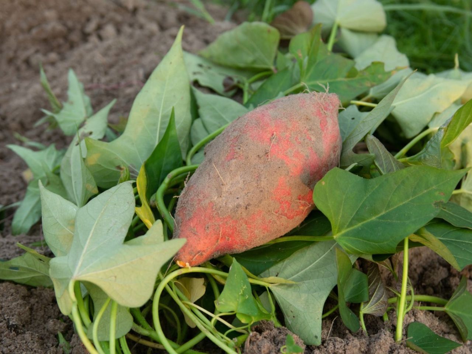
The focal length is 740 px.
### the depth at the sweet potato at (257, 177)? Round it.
19 inches

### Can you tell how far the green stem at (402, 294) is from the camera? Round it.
20 inches

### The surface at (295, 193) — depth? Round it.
19 inches

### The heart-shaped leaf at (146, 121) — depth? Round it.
22 inches

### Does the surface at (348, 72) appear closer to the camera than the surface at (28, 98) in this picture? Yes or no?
Yes

